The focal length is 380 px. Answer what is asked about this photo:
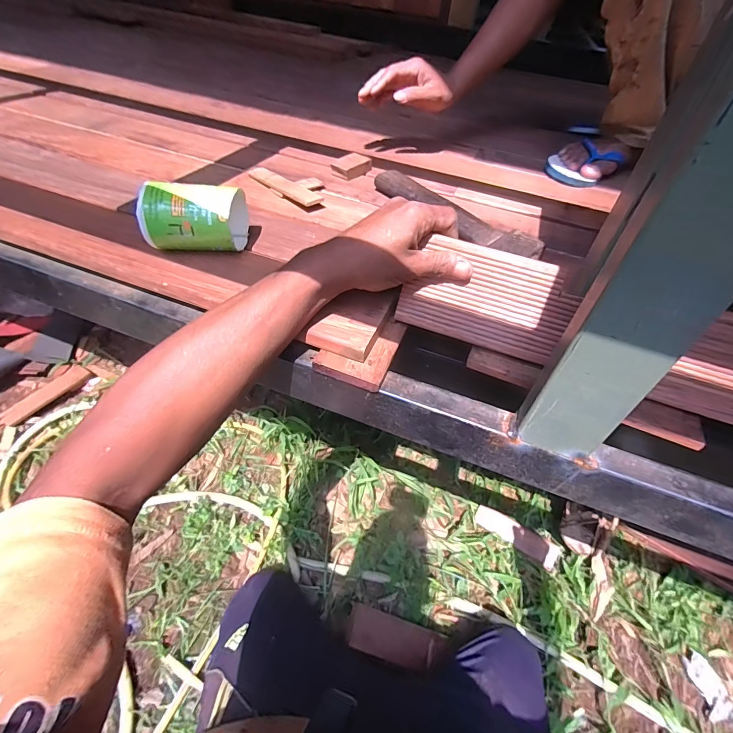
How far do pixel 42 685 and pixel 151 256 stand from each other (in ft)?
1.11

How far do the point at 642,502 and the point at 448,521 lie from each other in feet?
2.33

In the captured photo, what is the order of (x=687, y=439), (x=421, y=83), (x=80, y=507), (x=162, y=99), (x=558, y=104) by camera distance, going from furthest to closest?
(x=558, y=104), (x=162, y=99), (x=421, y=83), (x=687, y=439), (x=80, y=507)

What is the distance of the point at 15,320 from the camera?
1219mm

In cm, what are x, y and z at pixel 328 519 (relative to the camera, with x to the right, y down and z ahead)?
(-9.1, 37.5, 96.0)

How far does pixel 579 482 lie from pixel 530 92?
4.282ft

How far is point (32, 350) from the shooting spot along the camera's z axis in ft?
3.73

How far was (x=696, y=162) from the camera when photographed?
0.508 ft

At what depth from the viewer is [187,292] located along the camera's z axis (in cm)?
36.7

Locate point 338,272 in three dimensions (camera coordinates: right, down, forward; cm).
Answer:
(-2.2, -7.9, 31.3)

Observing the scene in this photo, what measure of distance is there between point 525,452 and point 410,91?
569 mm

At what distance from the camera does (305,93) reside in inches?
34.43

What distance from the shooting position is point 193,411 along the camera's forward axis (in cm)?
28.9

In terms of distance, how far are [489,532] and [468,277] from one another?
78.6 centimetres

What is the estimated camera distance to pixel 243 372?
0.30 m

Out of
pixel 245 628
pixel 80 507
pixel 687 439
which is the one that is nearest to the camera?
pixel 80 507

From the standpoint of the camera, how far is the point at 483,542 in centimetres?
91.8

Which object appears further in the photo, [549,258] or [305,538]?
[305,538]

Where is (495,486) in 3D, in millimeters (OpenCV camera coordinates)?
(345, 316, 1007)

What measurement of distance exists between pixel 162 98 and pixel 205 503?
88.4 centimetres

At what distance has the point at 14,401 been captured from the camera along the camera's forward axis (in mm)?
1089

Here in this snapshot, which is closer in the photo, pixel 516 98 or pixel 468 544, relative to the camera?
pixel 468 544

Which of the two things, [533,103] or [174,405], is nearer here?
[174,405]
